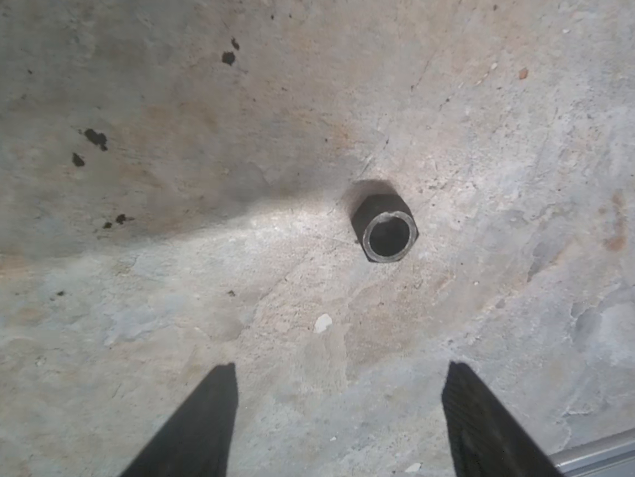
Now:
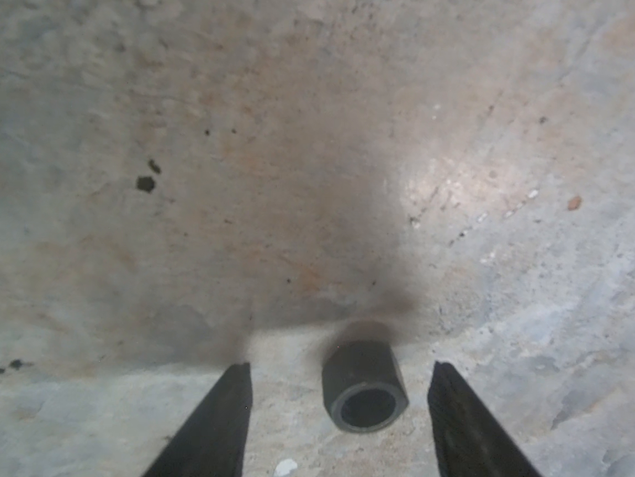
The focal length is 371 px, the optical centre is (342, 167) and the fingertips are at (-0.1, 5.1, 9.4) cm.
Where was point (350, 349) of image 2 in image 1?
[372, 198]
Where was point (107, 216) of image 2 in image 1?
[200, 85]
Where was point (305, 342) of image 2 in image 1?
[338, 197]
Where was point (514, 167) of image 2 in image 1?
[479, 44]
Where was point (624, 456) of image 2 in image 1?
[587, 309]
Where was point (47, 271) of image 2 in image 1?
[153, 132]
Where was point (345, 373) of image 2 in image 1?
[372, 207]
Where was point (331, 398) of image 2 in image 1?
[362, 228]
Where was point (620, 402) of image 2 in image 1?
[577, 254]
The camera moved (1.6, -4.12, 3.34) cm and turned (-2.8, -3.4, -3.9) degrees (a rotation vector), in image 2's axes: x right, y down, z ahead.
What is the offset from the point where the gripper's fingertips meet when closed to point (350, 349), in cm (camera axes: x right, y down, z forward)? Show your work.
Match in image 1: (372, 198)
Lens distortion: small
Corrected for the turn = (372, 198) rotated by (2.8, 3.4, 3.9) degrees = (393, 183)
Parallax in y = 183 - 349 = -166 px
Pixels from centre = 183 - 167 = 16 px
Depth = (focal length · move down - pixels from centre · move ahead) / parallax = (371 · (-4.12) - 16 · 3.34) / (-166) = (-1528.52 - 53.44) / (-166) = -1581.96 / (-166) = 9.5 cm
Right of the camera ≈ 0.2 cm
Down from the camera ≈ 4.3 cm
Offset = (right, down, depth) - fingertips = (0.2, 4.3, 9.5) - (-0.1, 5.1, 9.4) = (0.3, -0.8, 0.1) cm
Between the fingers? yes
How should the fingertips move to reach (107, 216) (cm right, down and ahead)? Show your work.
Match in image 1: (200, 85)
Lens distortion: small
Corrected for the turn = (200, 85) rotated by (2.8, 3.4, 3.9) degrees = (230, 59)
Parallax in y = 59 - 216 = -157 px
Pixels from centre = 59 - 167 = -108 px
Depth = (focal length · move down - pixels from centre · move ahead) / parallax = (371 · (-4.12) - (-108) · 3.34) / (-157) = (-1528.52 - (-360.72)) / (-157) = -1167.8 / (-157) = 7.4 cm
Right of the camera = (x - centre x) · depth / focal length = (107 - 342) · 7.4 / 371 = -4.7 cm
Down from the camera = (y - centre y) · depth / focal length = (216 - 167) · 7.4 / 371 = 1.0 cm
Offset = (right, down, depth) - fingertips = (-4.7, 1.0, 7.4) - (-0.1, 5.1, 9.4) = (-4.6, -4.1, -2.0) cm
Between the fingers? no
